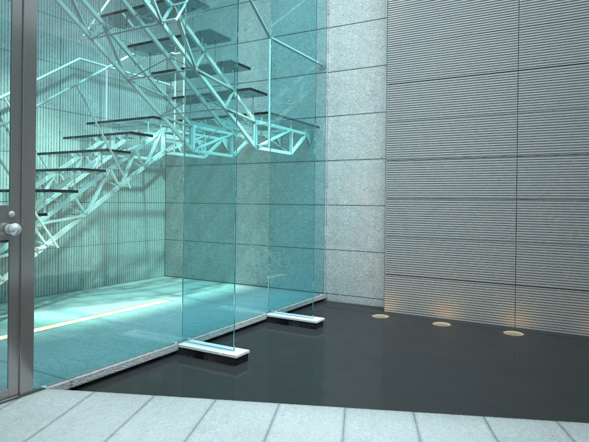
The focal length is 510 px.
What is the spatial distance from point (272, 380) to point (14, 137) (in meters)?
1.62

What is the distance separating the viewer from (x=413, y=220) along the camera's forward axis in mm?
4077

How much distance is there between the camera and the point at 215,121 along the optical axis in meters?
2.90

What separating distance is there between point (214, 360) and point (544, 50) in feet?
10.0

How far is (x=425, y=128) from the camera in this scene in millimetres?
4019

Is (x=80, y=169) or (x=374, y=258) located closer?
(x=80, y=169)

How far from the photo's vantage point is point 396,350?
10.2 ft

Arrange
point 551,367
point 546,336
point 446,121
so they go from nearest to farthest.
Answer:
point 551,367
point 546,336
point 446,121

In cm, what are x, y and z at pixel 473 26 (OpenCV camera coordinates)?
(135, -133, 384)

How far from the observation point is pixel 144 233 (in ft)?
9.04

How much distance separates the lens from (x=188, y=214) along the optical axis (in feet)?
9.83

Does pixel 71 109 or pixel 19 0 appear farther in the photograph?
pixel 71 109

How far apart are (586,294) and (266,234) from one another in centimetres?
226

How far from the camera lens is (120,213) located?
2.61m

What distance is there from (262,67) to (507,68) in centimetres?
179

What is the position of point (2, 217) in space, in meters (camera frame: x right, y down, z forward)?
(-1.19, 0.06, 2.08)

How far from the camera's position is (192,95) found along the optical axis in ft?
9.78

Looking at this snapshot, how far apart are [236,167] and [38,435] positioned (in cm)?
156

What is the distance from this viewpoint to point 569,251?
3.53 metres

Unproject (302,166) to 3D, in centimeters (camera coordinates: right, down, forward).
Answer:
(6, -27, 369)

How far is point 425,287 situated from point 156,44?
2647 mm

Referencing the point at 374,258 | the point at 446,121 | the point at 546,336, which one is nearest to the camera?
the point at 546,336
